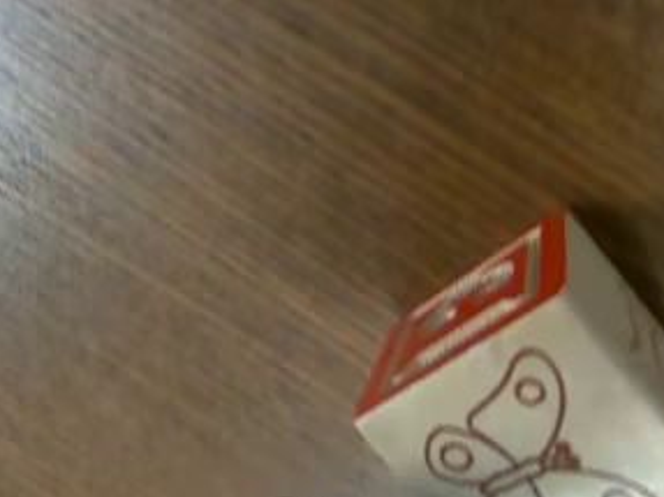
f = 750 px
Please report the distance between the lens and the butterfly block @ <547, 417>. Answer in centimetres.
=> 7.9 centimetres.
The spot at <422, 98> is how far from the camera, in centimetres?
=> 10.2 centimetres.
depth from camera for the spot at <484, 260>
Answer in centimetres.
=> 10.7 centimetres.
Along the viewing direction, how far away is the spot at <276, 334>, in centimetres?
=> 12.0 centimetres.
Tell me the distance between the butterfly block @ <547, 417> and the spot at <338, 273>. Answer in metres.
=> 0.043 metres.
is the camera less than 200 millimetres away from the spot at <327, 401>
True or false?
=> True.
